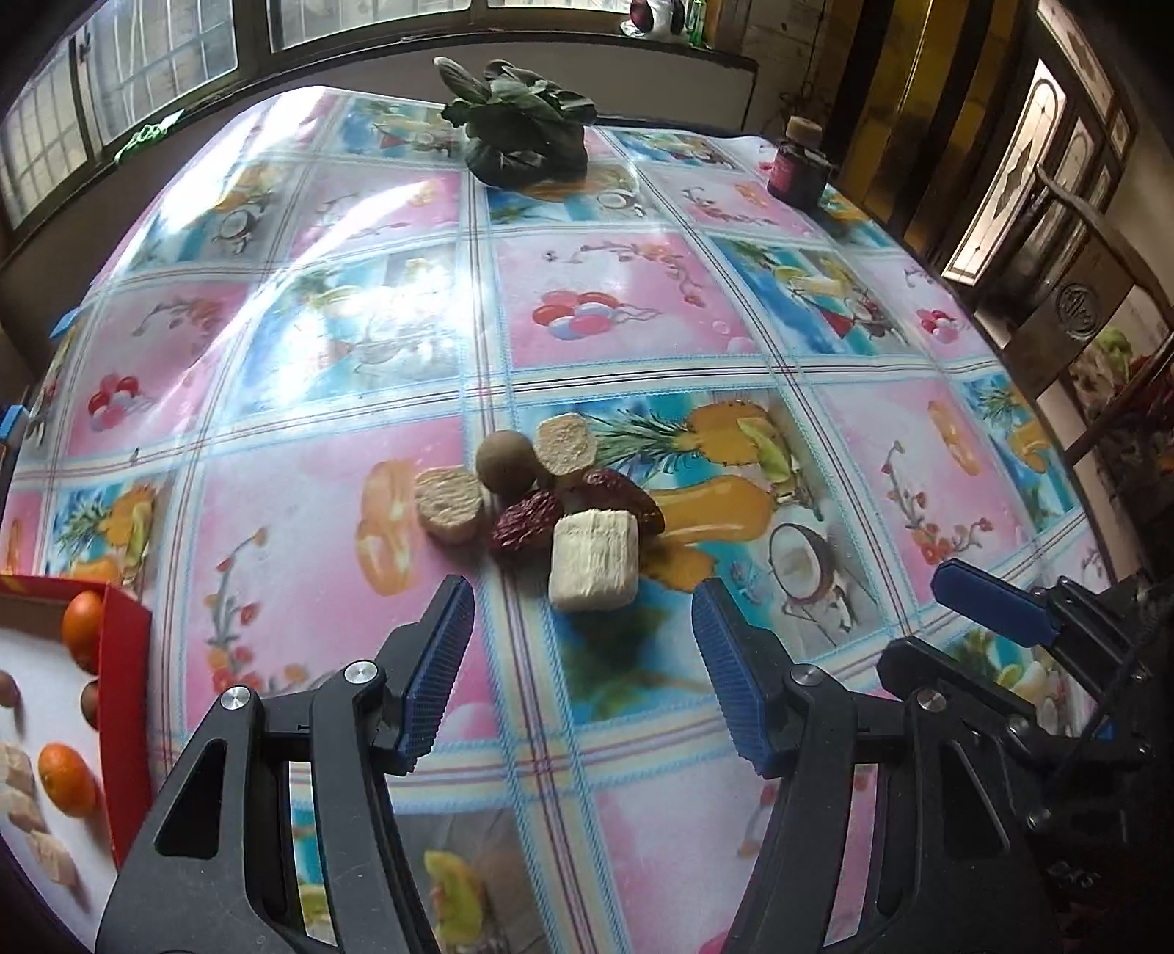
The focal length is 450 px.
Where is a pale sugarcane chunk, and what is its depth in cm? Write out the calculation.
Pixel: (596, 551)
Edge pixels: (593, 510), (593, 610)
Size in pixels = 610 - 510 = 100 px
Actual size ≈ 3.0 cm
Distance = focal length * actual size / size in pixels = 450 * 3.0 / 100 = 13.5 cm
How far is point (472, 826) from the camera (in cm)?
10.4
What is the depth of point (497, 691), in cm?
12.8
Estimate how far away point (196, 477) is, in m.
0.154
